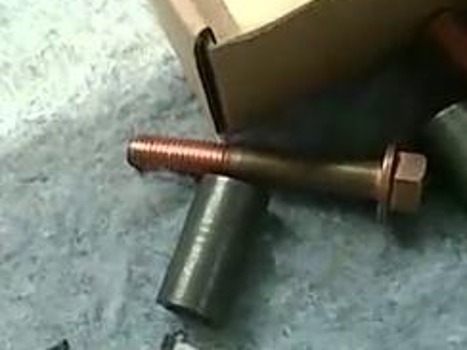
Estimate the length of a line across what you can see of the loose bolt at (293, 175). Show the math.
True size ≈ 7.3 cm
Edge pixels: (135, 169), (422, 181)
Size in the image = √((422 − 135)² + (181 − 169)²) = 287 px
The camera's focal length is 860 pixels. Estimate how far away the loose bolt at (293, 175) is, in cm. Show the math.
Depth = focal length × true size ÷ size in the image = 860 × 7.3 ÷ 287 = 21.9 cm
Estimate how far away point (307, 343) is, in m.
0.21
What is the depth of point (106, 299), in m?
0.22
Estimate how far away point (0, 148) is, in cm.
24.6
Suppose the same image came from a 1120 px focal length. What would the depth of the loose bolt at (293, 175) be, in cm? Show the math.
Depth = focal length × true size ÷ size in the image = 1120 × 7.3 ÷ 287 = 28.5 cm
